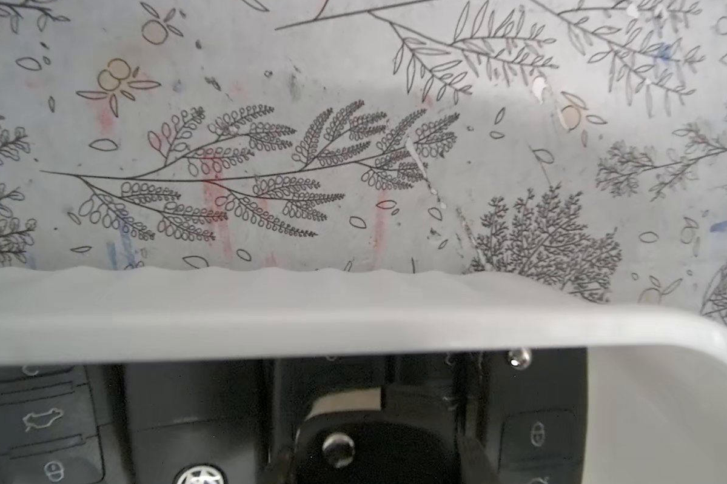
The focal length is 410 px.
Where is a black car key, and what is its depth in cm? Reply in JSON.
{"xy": [51, 453], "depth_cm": 9.9}
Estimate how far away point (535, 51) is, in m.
0.126
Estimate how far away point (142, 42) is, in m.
0.105
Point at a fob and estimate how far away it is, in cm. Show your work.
Location: (192, 402)
Opposite edges: (133, 453), (263, 447)
Size in pixels = √((263 − 133)² + (453 − 447)²) = 130 px
True size ≈ 3.2 cm
Distance = focal length × true size ÷ size in pixels = 410 × 3.2 ÷ 130 = 10.1 cm
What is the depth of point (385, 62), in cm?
11.8
